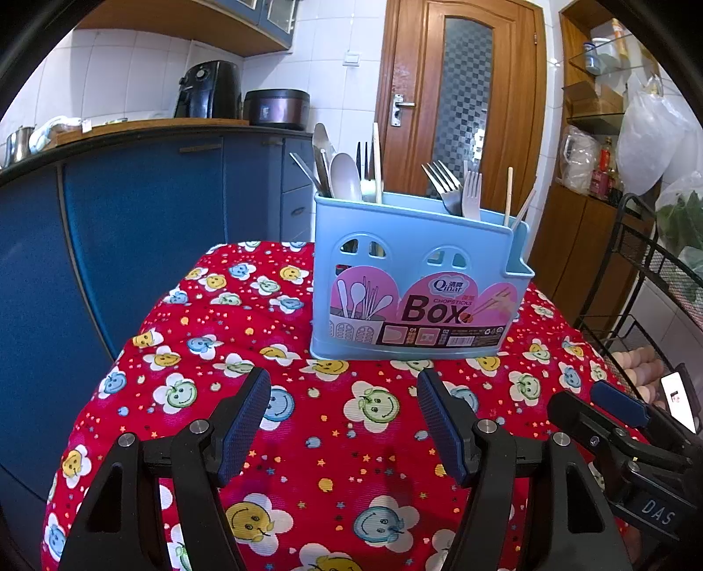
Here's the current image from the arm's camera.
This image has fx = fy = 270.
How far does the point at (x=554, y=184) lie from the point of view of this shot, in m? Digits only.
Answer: 0.92
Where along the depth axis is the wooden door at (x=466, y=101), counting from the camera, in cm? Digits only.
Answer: 97
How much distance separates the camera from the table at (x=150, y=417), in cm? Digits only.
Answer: 15
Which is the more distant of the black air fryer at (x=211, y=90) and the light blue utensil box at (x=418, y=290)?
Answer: black air fryer
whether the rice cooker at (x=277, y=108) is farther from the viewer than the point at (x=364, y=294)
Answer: Yes
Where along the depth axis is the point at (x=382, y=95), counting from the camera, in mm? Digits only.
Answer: 1050
